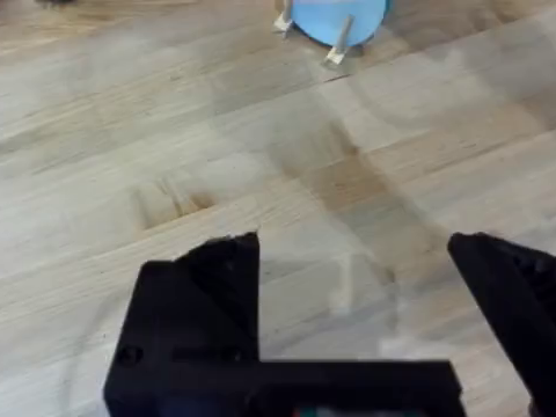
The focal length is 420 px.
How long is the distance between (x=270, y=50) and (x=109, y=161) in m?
0.213

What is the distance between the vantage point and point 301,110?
1.512ft

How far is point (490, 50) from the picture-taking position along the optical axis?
0.502 meters

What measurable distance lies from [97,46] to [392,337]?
1.419 feet

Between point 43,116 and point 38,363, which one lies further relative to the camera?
point 43,116

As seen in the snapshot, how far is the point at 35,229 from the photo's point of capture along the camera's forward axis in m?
0.404

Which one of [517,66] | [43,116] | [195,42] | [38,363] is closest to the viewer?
[38,363]

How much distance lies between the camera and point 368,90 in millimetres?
475

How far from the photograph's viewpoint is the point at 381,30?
0.492 meters

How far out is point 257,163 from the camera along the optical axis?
44.3 centimetres

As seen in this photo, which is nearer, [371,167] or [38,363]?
[38,363]

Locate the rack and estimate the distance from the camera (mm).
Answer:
(338,46), 454 mm

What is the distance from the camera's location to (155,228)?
1.370 ft

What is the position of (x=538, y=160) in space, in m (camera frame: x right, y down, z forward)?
(0.287, -0.053, 0.480)

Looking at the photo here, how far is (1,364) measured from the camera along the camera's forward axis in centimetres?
37.7

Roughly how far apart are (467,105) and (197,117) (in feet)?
0.984

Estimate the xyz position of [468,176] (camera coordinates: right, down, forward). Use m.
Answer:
(0.206, -0.034, 0.467)

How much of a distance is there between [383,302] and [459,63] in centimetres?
28.7
